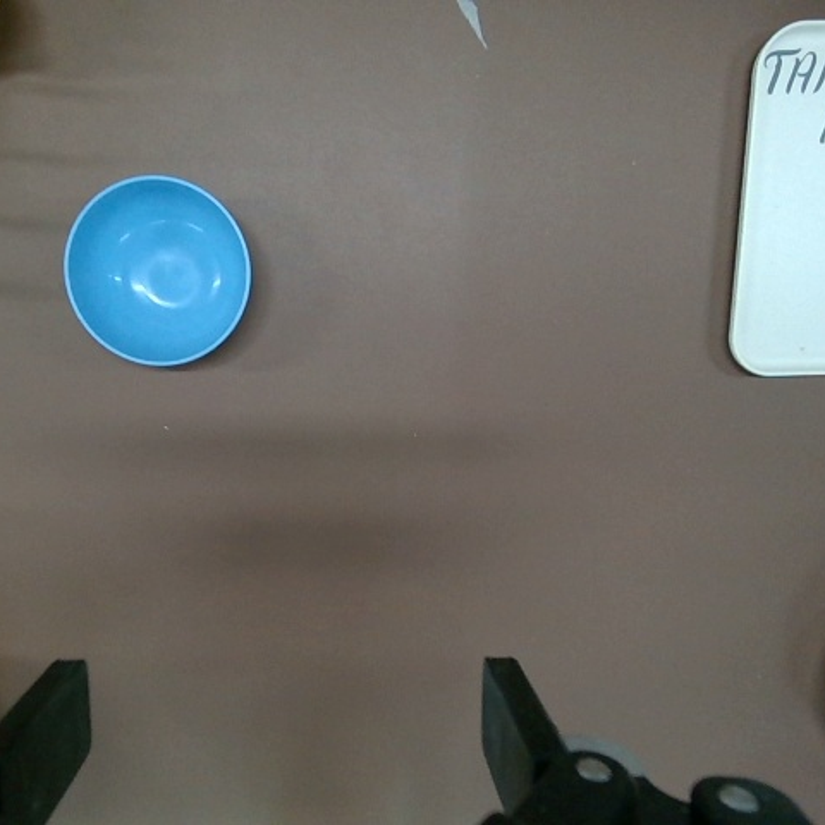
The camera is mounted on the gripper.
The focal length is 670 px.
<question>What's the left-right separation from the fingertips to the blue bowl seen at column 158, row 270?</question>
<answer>Around 12.5 cm left.</answer>
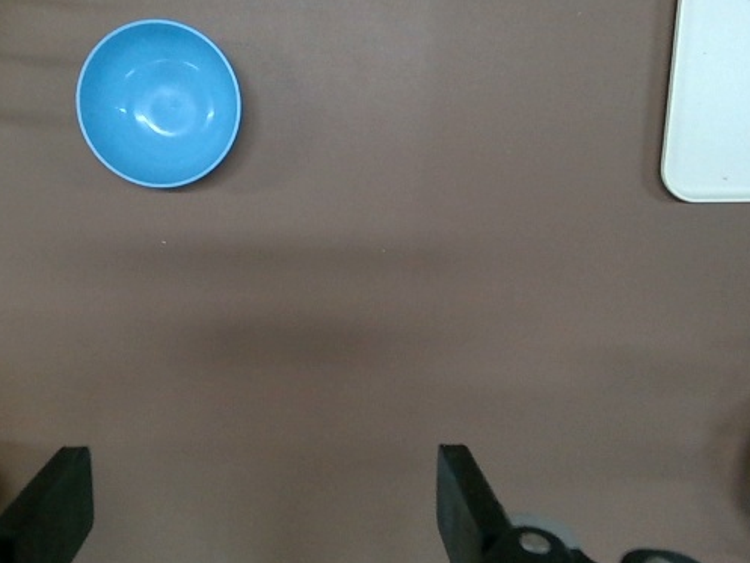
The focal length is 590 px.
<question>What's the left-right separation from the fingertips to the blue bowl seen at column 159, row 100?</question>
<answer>Around 11.9 cm left.</answer>
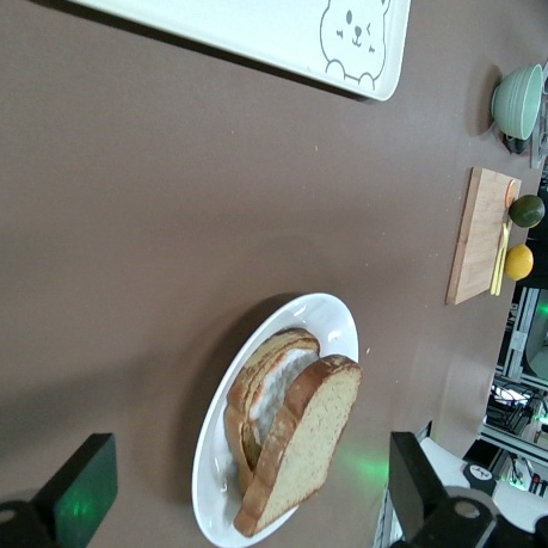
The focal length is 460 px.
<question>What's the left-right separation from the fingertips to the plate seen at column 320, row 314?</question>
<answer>Around 4.3 cm right.</answer>
